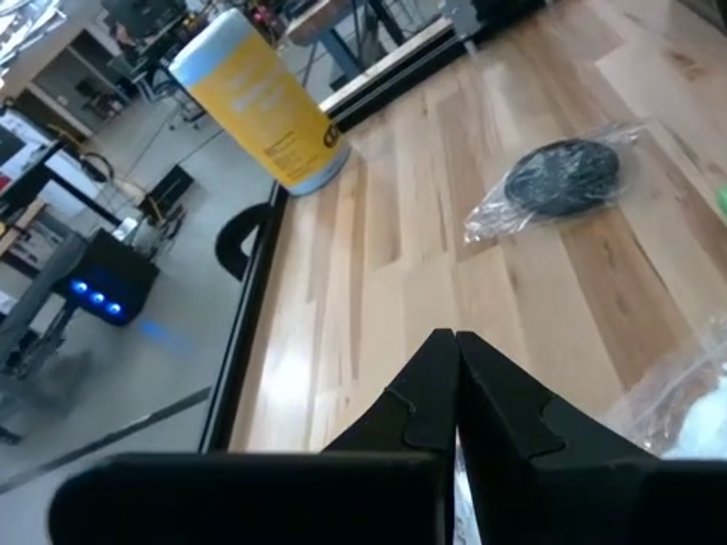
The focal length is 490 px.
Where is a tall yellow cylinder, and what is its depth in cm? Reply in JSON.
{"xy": [227, 67], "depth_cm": 53.9}
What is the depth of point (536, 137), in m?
0.439
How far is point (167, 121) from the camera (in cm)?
564.7
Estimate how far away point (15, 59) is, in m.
4.604
